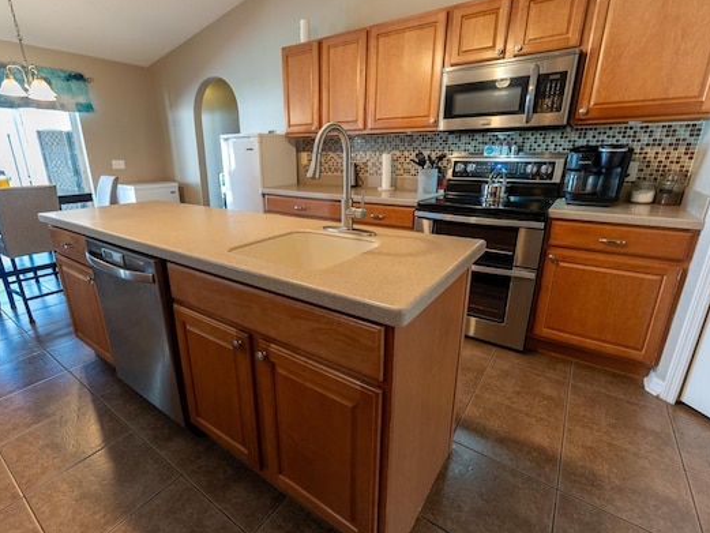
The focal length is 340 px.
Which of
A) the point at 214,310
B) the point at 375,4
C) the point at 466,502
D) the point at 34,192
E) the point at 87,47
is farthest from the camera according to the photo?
the point at 87,47

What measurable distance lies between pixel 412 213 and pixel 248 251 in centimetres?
144

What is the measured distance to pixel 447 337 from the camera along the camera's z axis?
3.62ft

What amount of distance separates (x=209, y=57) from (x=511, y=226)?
3917 mm

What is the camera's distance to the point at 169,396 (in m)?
1.40

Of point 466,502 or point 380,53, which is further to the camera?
point 380,53

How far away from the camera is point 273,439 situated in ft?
3.53

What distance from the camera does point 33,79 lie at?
7.85 feet

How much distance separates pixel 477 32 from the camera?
214 centimetres

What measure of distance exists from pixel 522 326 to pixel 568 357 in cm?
33

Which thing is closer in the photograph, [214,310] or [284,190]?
[214,310]

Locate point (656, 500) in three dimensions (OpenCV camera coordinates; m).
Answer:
(1.04, 0.82, 1.33)

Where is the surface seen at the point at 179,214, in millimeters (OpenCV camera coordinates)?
(-941, -277, 1727)

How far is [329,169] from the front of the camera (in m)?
3.42

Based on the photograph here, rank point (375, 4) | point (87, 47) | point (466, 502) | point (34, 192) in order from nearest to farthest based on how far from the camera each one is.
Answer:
point (466, 502) < point (34, 192) < point (375, 4) < point (87, 47)

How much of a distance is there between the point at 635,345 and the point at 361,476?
178 cm

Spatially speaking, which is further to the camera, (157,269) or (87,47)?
(87,47)

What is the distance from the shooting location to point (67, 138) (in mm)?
3972

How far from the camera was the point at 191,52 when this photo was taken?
4.00m

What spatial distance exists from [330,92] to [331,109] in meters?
0.14

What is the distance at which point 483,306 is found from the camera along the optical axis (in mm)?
2256

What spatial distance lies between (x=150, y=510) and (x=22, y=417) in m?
0.97

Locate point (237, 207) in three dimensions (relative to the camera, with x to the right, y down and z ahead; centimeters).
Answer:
(-118, -58, 328)
